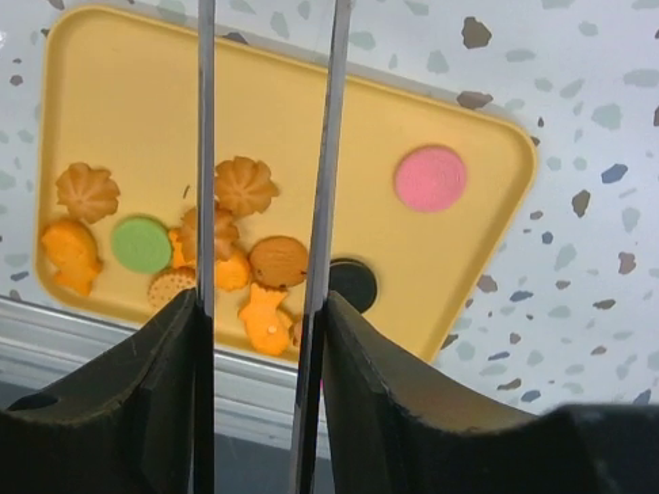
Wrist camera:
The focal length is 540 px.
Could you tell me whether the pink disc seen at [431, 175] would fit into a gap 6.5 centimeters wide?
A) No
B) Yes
B)
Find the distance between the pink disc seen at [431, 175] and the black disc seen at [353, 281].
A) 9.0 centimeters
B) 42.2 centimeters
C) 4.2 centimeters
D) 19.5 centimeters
A)
